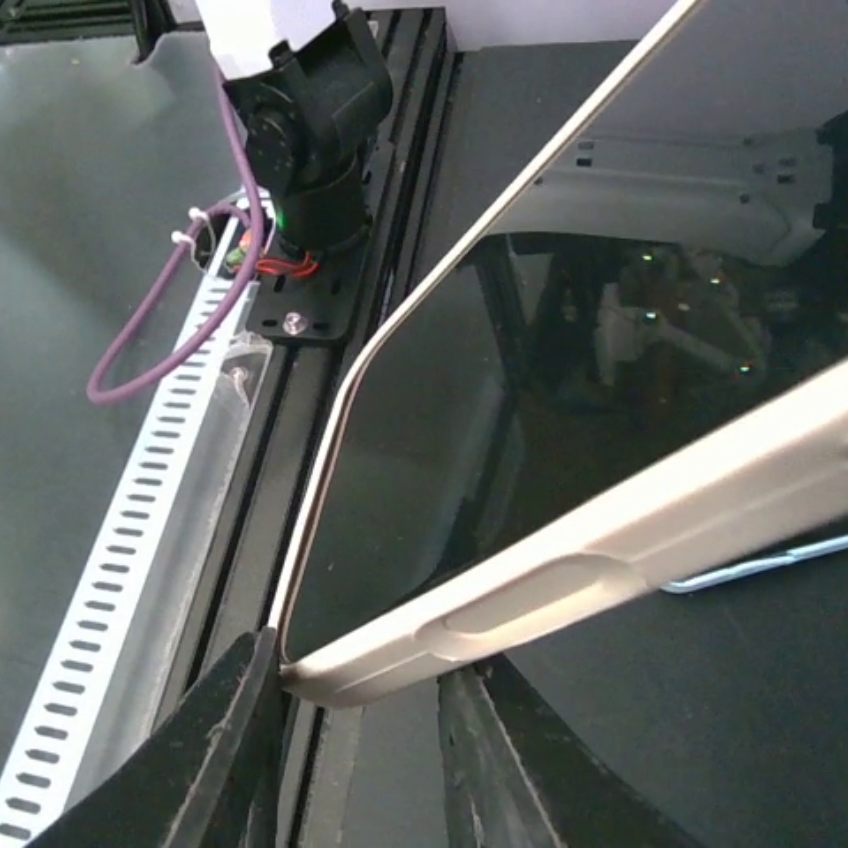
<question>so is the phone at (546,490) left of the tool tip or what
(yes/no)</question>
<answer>no</answer>
